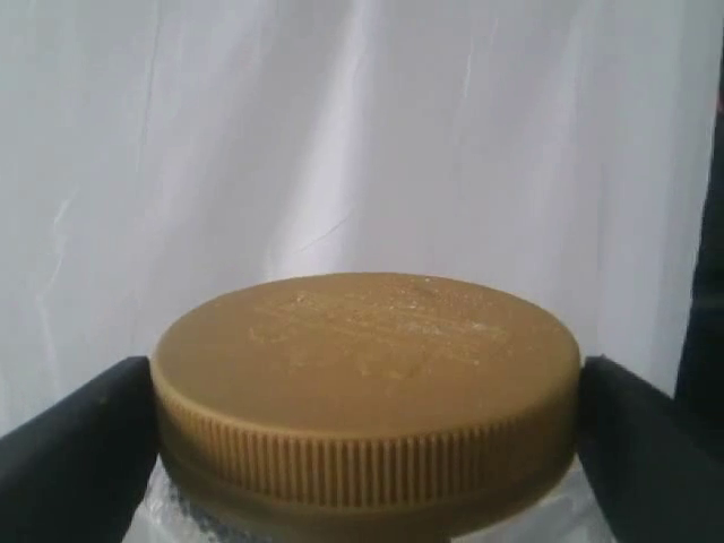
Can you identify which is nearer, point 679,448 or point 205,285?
point 679,448

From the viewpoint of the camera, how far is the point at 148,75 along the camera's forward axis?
20.70 inches

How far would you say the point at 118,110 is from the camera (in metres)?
0.52

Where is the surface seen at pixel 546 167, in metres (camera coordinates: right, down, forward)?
(0.225, -0.095, 0.674)

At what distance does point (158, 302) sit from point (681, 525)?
0.54 m

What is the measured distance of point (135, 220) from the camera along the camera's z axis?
21.39 inches

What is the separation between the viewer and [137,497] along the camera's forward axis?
10.9cm

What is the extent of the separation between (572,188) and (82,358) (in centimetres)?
57.8

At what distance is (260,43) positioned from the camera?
0.55 meters

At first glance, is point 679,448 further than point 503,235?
No

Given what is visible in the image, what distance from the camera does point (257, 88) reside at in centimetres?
56.1

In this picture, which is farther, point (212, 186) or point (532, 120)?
point (532, 120)

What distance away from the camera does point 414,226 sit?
64.2 cm

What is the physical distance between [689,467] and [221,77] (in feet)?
1.77

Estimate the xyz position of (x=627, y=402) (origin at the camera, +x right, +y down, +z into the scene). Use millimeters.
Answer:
(46, 27, 98)

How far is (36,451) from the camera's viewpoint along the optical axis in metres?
0.08

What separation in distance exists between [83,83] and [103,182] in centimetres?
9.0

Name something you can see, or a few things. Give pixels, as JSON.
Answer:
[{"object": "gold-lidded clear jar", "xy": [364, 373]}]
